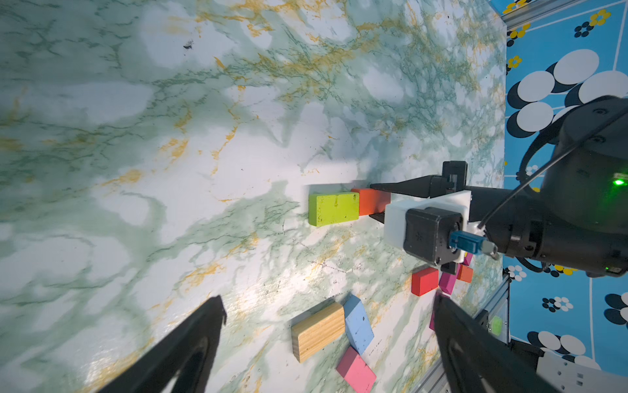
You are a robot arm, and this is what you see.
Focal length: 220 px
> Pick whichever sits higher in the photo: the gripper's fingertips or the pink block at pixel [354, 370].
the gripper's fingertips
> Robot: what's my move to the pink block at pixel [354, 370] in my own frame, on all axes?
right by 36 millimetres, down by 217 millimetres and forward by 79 millimetres
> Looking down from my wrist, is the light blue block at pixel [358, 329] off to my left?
no
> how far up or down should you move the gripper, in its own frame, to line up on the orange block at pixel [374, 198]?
down by 49 millimetres
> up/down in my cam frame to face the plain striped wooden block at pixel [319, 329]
down
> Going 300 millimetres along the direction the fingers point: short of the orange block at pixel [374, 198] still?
no
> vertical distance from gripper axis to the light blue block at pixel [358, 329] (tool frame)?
down by 178 millimetres
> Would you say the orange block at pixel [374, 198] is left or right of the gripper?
right
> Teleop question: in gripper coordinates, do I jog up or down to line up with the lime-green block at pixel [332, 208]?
down
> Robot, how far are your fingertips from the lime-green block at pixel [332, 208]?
140 millimetres
